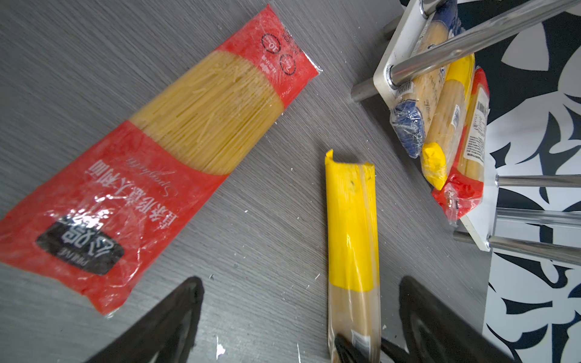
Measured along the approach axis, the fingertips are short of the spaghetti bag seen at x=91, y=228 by 0.04 m.
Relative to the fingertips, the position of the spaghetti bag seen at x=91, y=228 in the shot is higher.
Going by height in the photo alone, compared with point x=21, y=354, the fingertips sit higher.
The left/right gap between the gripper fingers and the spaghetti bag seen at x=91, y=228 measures 0.13 m to the left.
